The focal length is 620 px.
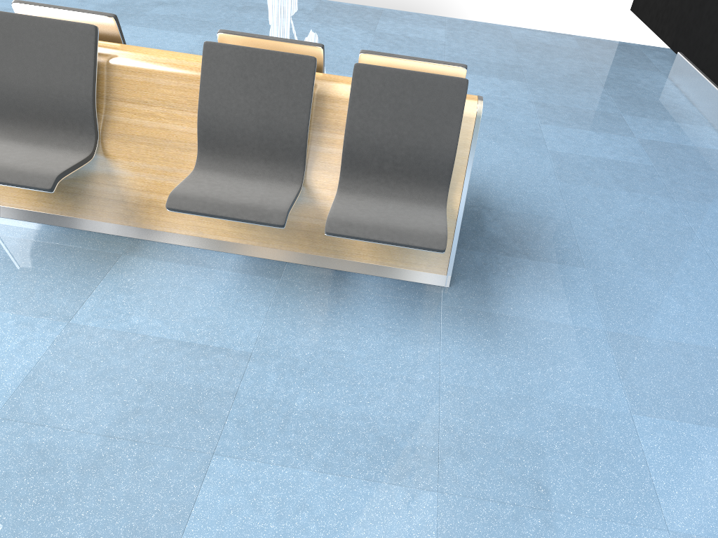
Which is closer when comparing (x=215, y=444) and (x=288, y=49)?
(x=215, y=444)

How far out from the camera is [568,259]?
3228mm

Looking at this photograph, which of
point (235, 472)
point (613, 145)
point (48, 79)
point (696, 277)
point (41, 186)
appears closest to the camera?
point (235, 472)

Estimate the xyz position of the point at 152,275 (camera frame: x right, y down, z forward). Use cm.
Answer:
(-91, 3, 275)

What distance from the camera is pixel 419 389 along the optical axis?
2359 millimetres

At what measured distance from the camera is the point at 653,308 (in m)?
2.95

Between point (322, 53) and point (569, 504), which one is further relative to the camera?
point (322, 53)

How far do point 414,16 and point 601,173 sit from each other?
3881 millimetres

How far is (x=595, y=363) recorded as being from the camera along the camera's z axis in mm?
2586

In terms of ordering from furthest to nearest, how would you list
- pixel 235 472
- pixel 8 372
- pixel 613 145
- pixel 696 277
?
pixel 613 145, pixel 696 277, pixel 8 372, pixel 235 472

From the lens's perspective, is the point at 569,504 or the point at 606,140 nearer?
the point at 569,504

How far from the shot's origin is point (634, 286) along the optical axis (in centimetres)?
309

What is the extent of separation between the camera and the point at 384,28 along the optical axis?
21.6 ft

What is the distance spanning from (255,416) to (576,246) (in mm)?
2024

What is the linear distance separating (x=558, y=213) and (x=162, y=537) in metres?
2.76

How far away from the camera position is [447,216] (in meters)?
2.83

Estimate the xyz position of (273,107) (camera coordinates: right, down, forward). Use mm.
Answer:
(-372, -701, 2697)

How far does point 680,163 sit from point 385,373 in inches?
126

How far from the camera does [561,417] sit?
2320 mm

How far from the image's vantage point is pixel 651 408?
7.90ft

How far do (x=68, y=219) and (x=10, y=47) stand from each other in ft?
2.58

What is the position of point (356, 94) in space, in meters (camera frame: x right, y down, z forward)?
(-0.01, -0.75, 2.66)

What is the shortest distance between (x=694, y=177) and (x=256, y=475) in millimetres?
3706
